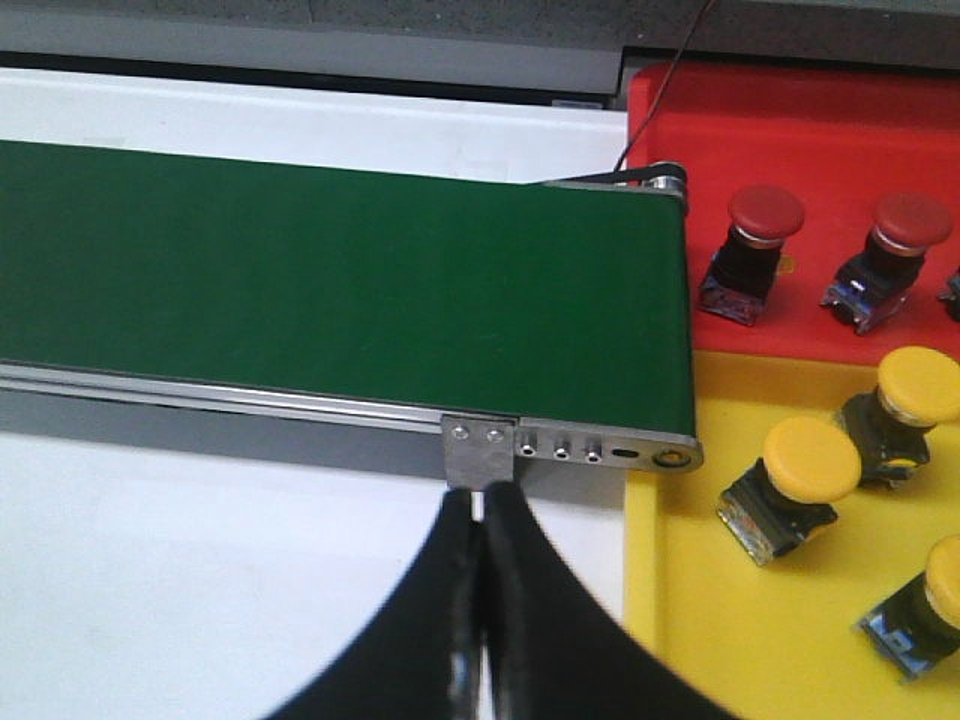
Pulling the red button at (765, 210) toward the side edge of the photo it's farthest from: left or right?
left
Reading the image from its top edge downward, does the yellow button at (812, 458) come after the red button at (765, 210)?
yes
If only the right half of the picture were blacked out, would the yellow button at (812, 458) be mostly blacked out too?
yes
